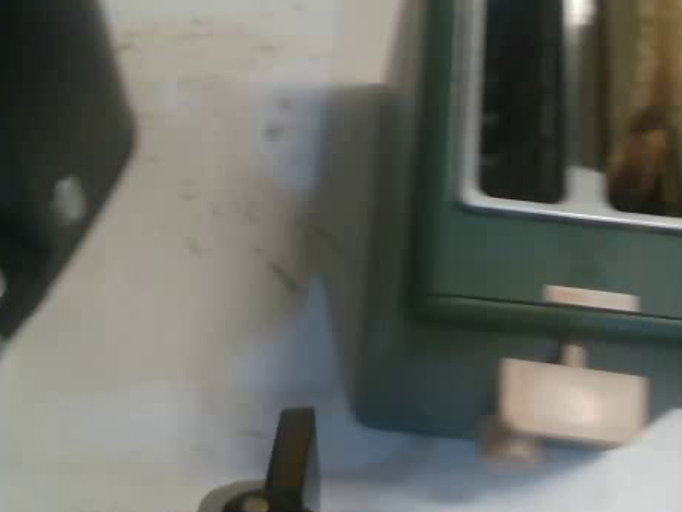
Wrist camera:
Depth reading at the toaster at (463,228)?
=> 315 mm
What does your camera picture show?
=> A blurry close-up shows part of a green toaster on a pale, marked surface, with dark parts at the left and bottom edges.
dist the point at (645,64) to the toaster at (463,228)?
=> 80 mm
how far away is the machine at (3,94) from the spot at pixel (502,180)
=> 216 mm
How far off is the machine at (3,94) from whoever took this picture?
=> 352 mm
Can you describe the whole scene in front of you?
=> On the right is a green appliance with slots in a silvery frame on top and a pale, blocky lever on its side. It sits on a whitish surface with dark scuffs and soft shadows. Dark parts, probably of your gripper, show at the left and bottom edges, and the view is blurry.
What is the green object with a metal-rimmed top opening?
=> A toaster
